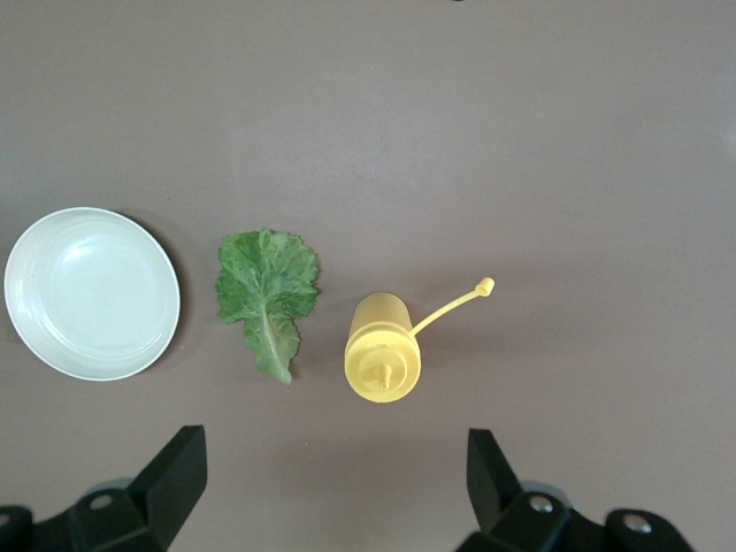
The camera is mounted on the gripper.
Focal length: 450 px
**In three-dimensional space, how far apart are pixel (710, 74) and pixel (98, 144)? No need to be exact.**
It comes to 0.67 m.

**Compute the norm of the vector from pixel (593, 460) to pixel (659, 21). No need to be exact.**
That's roughly 0.50 m.

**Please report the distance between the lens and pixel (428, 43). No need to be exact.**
Depth: 0.47 m.

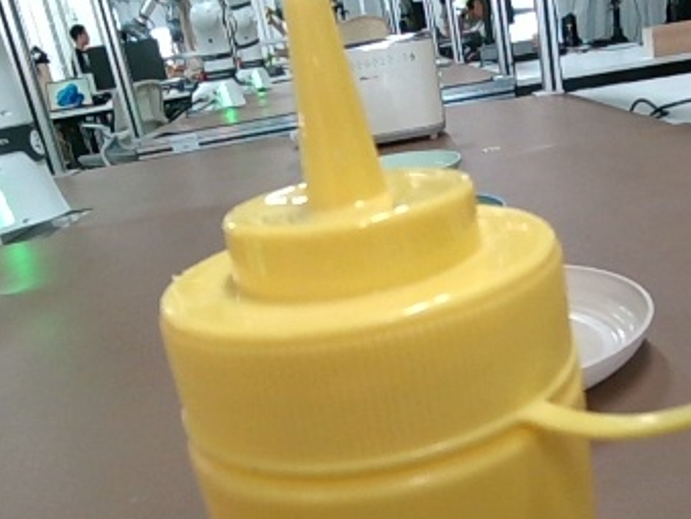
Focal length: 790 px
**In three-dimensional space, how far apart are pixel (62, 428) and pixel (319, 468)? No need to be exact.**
It comes to 0.44 m.

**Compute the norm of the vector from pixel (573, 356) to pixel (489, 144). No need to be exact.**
That's roughly 1.18 m.

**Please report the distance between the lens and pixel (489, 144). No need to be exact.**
Depth: 1.25 m.

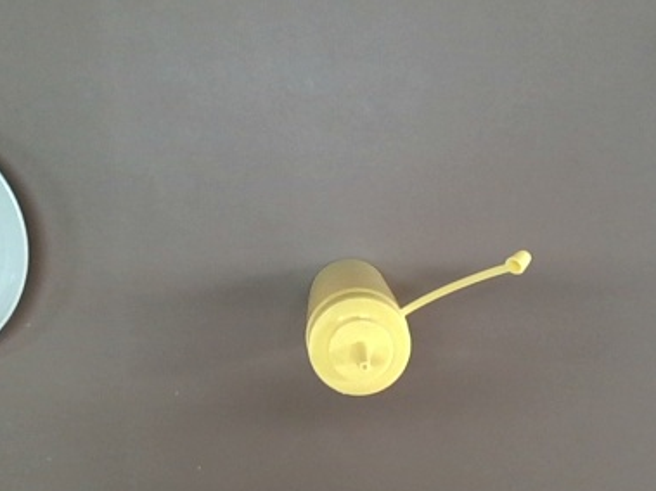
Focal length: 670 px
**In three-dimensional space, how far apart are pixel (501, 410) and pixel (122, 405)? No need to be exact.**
It comes to 0.33 m.

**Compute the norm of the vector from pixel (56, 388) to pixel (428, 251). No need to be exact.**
That's roughly 0.34 m.

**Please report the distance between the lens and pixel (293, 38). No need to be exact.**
Depth: 0.53 m.

